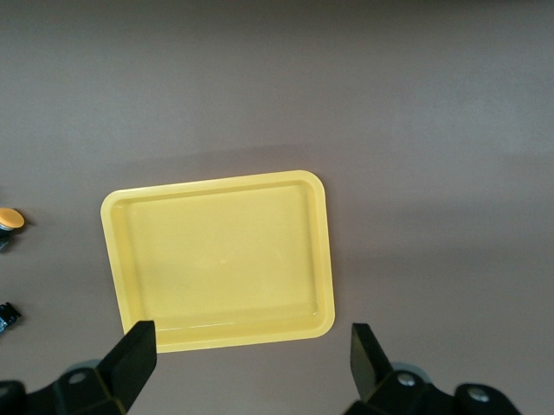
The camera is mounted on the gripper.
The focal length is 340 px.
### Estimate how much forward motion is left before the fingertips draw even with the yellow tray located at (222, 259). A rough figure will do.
Around 0.36 meters.

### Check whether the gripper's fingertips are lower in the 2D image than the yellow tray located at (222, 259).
Yes.

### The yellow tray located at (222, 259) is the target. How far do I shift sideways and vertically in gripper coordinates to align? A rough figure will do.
0.08 meters to the left / 0.06 meters down.

